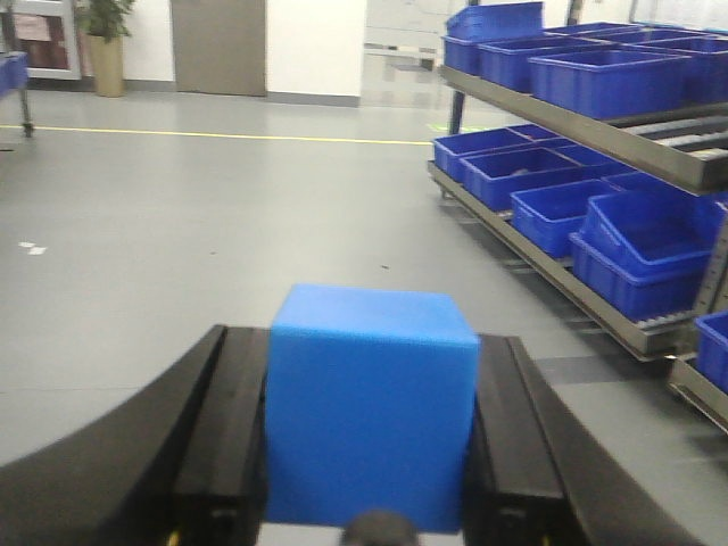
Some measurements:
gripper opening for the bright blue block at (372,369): 0.03 metres
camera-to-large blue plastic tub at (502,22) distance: 2.61 metres
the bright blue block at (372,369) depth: 0.09 metres
